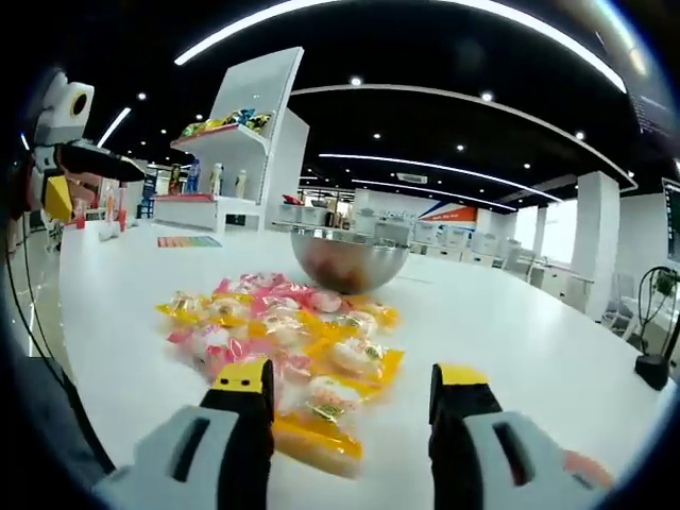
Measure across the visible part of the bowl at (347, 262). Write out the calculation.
Physical span ≈ 15.5 cm
Opposite edges: (295, 252), (398, 272)
Span in pixels = √((398 - 295)² + (272 - 252)²) = 105 px
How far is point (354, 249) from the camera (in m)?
0.280
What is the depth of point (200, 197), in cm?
85.0
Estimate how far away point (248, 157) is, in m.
1.140
